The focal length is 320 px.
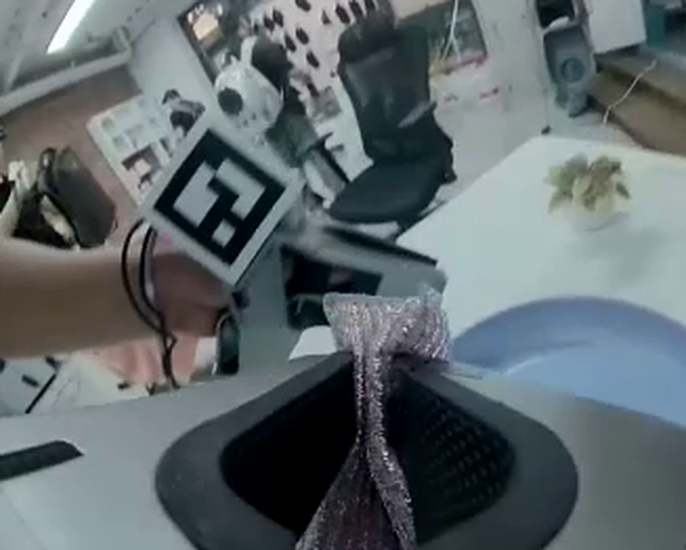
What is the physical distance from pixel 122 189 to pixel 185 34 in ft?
7.108

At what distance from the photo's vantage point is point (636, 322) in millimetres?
191

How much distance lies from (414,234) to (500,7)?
2867mm

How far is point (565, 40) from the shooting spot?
56.75 inches

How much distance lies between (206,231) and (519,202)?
399mm

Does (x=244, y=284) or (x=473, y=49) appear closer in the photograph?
(x=244, y=284)

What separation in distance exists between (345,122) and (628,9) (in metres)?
2.972

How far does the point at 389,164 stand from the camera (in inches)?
57.06

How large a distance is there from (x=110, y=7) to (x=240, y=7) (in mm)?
1568

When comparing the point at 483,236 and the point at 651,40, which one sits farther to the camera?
the point at 651,40

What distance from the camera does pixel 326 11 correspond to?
108.34 inches

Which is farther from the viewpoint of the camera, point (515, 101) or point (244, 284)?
point (515, 101)

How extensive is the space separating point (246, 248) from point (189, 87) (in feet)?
14.611

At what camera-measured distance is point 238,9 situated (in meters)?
2.953

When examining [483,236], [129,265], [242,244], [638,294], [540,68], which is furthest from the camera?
[540,68]

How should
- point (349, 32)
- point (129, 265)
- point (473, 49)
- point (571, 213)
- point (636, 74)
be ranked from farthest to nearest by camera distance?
point (473, 49) > point (636, 74) > point (349, 32) > point (571, 213) > point (129, 265)

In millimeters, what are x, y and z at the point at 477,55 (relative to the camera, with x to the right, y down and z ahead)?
(1340, -2156, 2479)

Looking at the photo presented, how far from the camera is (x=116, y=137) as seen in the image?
3.336m

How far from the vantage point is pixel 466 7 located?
87.35 inches

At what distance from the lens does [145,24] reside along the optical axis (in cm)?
289.0

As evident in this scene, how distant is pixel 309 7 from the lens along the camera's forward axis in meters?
2.763

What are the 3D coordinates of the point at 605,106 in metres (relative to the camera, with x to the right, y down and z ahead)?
(1.766, -1.051, 1.491)

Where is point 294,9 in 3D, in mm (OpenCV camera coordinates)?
(-642, -2993, 2819)
